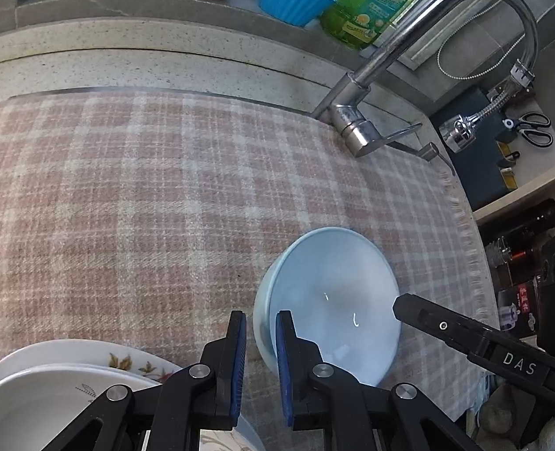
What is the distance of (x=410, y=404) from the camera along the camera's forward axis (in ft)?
0.185

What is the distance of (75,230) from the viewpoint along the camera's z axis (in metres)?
0.143

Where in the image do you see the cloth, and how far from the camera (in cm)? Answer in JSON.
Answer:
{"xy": [125, 202], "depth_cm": 16.7}

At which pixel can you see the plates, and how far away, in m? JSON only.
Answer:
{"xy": [59, 401], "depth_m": 0.082}

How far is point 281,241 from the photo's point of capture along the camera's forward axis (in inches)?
8.46

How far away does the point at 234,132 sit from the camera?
0.241 m

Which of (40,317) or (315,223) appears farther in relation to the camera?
(315,223)

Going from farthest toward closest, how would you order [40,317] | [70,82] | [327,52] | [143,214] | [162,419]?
[327,52], [70,82], [143,214], [40,317], [162,419]

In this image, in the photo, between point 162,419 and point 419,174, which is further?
point 419,174

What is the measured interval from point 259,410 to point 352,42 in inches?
19.92

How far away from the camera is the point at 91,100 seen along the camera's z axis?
186 millimetres

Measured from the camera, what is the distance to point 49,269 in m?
0.125

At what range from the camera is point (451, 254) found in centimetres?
36.1

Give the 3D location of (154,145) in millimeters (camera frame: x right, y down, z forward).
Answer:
(-97, -66, 196)

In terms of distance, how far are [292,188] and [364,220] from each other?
89mm

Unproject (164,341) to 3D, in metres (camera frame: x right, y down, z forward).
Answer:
(-0.069, 0.071, 0.146)

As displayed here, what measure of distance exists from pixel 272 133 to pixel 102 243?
0.619ft

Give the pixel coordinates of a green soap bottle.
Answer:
(371, 1)

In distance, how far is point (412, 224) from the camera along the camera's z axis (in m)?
0.326

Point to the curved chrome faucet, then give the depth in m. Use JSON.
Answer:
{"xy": [358, 128], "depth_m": 0.286}

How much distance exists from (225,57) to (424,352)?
468 mm
